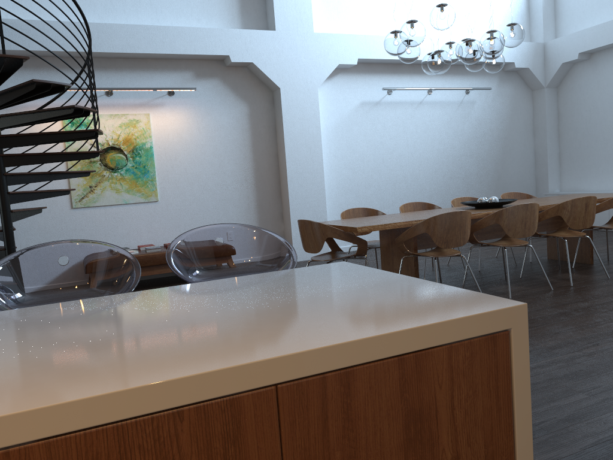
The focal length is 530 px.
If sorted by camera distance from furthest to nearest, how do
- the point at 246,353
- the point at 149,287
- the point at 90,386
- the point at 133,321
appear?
1. the point at 149,287
2. the point at 133,321
3. the point at 246,353
4. the point at 90,386

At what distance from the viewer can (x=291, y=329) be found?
45.1 inches

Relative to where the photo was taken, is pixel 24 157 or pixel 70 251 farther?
pixel 24 157

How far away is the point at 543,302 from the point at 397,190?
4.62 metres

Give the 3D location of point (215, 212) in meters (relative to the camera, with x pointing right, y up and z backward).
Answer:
(-1.32, 0.25, -7.68)

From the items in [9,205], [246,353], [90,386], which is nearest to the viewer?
[90,386]

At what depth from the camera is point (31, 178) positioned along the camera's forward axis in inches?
217

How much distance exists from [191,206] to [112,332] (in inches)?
254

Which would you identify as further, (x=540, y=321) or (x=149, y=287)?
(x=149, y=287)

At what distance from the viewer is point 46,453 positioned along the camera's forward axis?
2.71ft

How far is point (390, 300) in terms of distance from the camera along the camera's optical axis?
134 cm

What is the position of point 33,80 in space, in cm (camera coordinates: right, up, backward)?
(-235, 129, -458)

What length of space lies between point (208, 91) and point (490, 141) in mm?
5197

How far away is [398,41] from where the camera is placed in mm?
5060

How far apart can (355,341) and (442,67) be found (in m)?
4.82

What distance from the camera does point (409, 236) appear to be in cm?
461

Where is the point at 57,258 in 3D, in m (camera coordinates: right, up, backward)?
(-0.97, -0.11, -2.07)

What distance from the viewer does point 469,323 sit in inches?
45.1

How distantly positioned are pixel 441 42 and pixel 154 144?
16.2ft

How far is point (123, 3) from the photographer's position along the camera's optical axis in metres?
7.04

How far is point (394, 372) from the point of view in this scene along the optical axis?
1078mm

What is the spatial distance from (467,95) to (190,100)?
4.90 m

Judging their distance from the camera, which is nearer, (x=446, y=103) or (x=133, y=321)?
(x=133, y=321)
